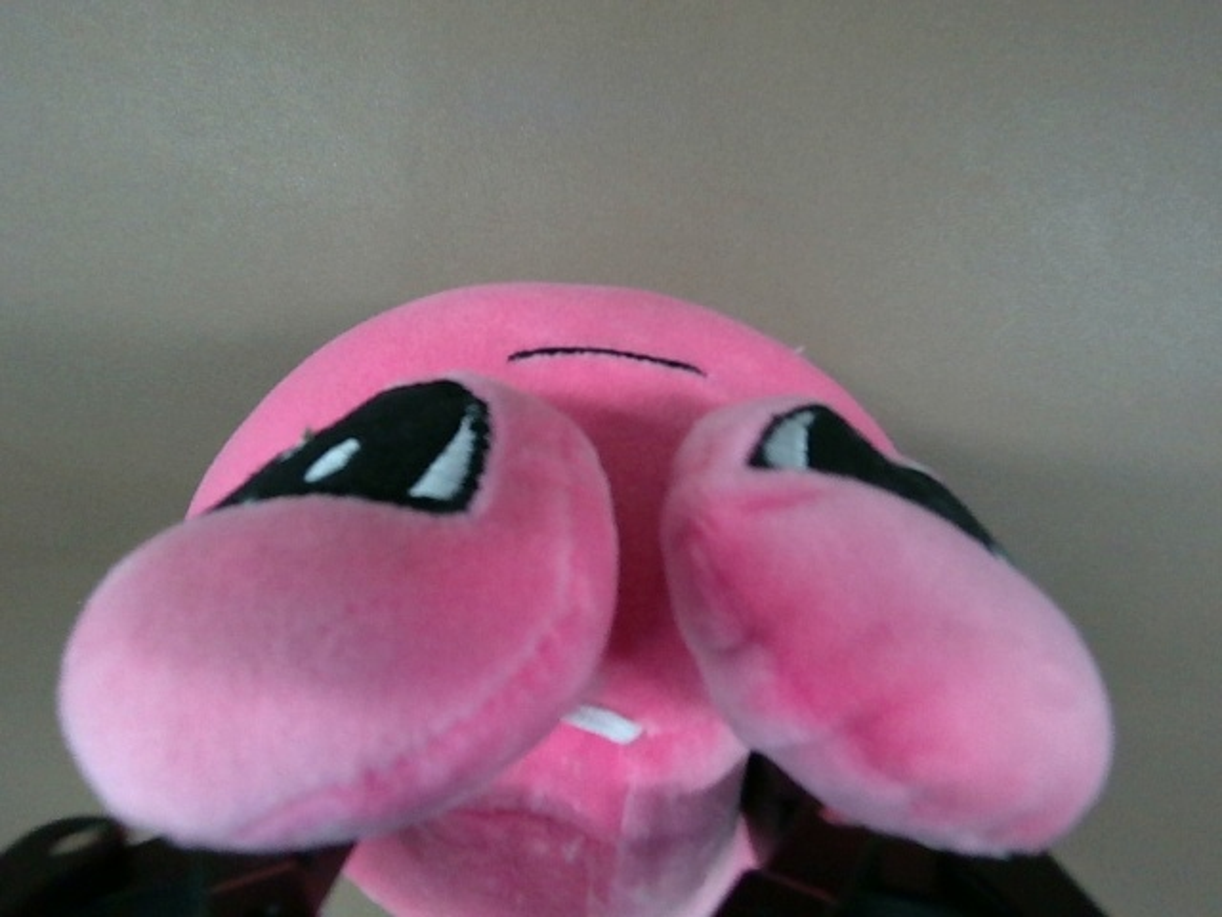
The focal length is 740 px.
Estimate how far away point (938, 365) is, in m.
0.23
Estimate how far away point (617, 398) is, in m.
0.18
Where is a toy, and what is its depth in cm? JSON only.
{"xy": [545, 553], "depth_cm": 9.5}
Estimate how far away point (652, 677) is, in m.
0.13
